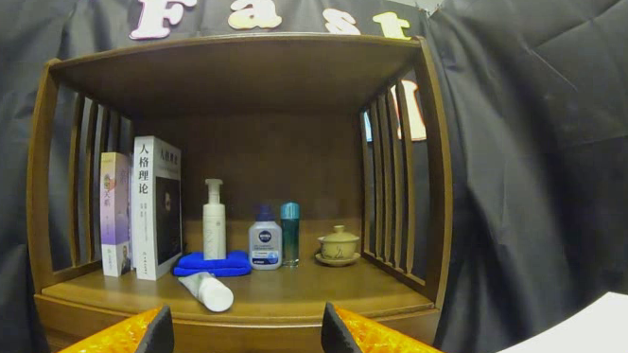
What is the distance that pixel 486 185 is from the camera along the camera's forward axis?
1.045 meters

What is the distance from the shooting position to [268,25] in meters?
1.408

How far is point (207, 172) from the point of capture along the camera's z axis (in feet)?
2.185

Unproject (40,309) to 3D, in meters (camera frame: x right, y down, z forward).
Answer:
(-0.365, 0.213, 0.260)

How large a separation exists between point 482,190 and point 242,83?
3.140ft

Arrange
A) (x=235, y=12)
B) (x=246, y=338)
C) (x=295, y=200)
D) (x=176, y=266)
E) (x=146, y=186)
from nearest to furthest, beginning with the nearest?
(x=246, y=338) → (x=146, y=186) → (x=176, y=266) → (x=295, y=200) → (x=235, y=12)

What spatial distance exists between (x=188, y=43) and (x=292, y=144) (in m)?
0.385

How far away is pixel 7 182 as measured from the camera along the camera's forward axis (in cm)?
59.1

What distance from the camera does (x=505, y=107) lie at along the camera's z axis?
3.530 ft

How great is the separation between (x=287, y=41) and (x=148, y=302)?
17.25 inches

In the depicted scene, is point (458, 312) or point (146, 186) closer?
point (146, 186)

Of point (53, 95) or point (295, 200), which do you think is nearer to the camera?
point (53, 95)

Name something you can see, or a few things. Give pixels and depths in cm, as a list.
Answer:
- lidded cup [339,244]: 57.4 cm
- tabletop [321,294]: 40.8 cm
- white tube [207,291]: 31.2 cm

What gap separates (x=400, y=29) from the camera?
161.2 centimetres

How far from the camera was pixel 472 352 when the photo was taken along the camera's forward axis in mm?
858

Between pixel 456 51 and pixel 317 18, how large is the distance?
0.778m

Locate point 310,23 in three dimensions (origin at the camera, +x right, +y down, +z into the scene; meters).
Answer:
(0.022, -0.945, 1.489)

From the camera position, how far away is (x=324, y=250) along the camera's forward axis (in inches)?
23.07
